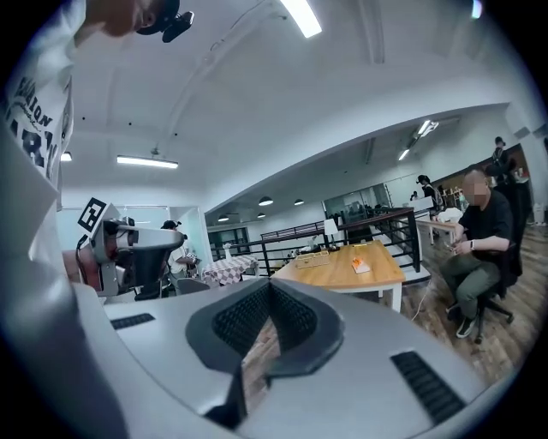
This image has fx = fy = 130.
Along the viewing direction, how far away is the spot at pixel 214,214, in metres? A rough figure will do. 6.2
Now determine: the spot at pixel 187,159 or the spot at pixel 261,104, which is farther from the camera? spot at pixel 187,159
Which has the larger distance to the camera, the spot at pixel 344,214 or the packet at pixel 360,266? spot at pixel 344,214
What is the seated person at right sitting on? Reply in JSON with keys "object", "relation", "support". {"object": "seated person", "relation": "on", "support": "black office chair"}
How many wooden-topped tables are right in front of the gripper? One.
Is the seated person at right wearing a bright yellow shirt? No, the shirt is black.
